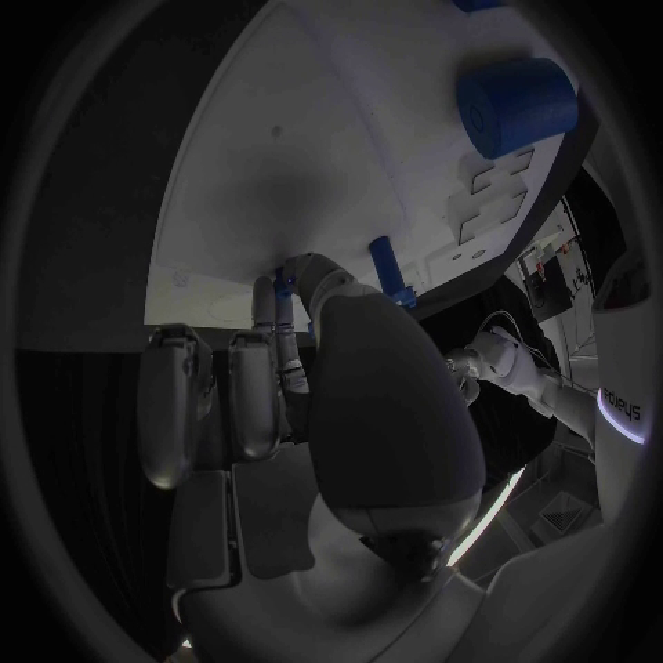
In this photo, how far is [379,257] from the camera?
12.3 centimetres

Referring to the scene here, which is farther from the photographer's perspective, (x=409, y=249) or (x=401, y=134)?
(x=409, y=249)

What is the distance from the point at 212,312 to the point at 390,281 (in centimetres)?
17.2

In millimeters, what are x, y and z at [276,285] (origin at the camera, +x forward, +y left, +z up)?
(128, 36, 26)

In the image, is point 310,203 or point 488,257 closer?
point 310,203

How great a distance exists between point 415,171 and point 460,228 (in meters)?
0.06

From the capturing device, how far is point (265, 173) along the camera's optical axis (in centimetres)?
6.1

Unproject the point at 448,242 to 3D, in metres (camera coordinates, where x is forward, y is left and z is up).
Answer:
(0.176, -0.138, 0.081)

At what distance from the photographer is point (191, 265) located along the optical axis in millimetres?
86

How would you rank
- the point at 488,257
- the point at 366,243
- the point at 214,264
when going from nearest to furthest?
the point at 214,264 → the point at 366,243 → the point at 488,257

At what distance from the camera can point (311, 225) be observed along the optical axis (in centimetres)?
9.6

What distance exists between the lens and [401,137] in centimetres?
6.9

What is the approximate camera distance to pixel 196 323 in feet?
0.59

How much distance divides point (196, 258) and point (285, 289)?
6.1 cm

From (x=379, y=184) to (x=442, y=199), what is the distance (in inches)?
2.96

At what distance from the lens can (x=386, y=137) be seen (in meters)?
0.07

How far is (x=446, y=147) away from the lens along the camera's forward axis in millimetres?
74
